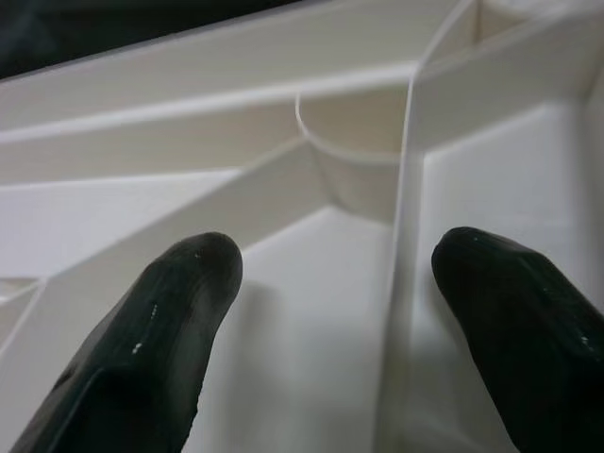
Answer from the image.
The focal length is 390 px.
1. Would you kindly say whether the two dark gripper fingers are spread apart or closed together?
Spread apart
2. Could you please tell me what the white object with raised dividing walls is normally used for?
It is normally used to keep small items sorted in separate sections.
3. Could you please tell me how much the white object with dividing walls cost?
Can't tell from the photo
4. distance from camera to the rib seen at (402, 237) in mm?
~111 mm
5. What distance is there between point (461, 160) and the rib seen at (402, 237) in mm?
~37 mm
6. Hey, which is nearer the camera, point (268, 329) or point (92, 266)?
Point (268, 329)
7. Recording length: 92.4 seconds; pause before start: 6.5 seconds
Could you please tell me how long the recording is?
The recording is 92.4 seconds long.
